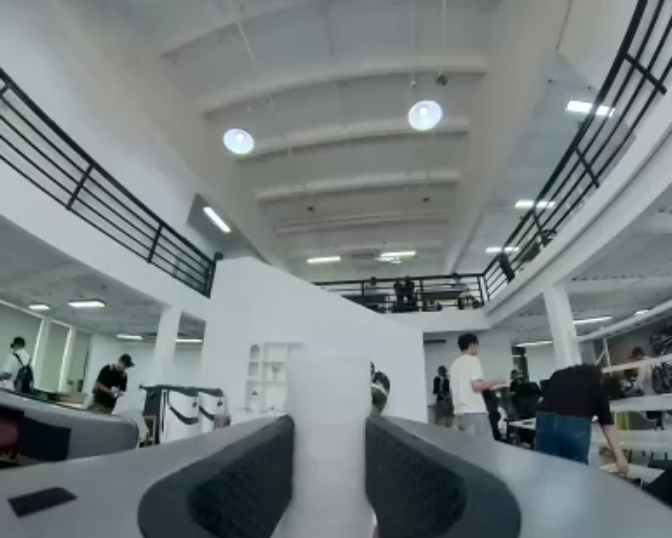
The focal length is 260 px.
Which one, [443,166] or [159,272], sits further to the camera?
[443,166]

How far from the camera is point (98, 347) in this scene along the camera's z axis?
6573 millimetres

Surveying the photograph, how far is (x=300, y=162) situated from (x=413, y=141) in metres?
2.644

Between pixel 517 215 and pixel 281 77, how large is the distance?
6942 mm

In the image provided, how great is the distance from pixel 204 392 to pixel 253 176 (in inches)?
202.33

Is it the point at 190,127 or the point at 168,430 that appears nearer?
the point at 168,430

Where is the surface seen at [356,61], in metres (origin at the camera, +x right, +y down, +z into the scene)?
(0.347, -3.629, 3.980)

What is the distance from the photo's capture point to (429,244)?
27.793 ft

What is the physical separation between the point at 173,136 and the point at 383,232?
6.179 meters

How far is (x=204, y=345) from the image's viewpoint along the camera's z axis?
14.305 feet

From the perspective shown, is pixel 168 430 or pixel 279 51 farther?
pixel 279 51

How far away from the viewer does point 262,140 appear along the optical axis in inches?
215.52

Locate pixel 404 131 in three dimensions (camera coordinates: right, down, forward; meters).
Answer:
(1.425, -2.886, 5.114)

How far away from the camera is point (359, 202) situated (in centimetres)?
714.0

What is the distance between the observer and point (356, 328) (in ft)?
13.518

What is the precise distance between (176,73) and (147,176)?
7.009ft

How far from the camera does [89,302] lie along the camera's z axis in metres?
3.705

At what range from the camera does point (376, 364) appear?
3.837 metres

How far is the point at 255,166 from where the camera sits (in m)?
6.126

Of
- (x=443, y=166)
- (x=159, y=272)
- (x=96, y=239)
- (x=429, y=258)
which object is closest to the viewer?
(x=96, y=239)

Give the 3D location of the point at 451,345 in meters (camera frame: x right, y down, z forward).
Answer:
(2.684, 1.746, 5.618)

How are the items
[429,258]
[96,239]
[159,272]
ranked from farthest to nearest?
[429,258] > [159,272] > [96,239]

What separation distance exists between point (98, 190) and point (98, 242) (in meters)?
0.880
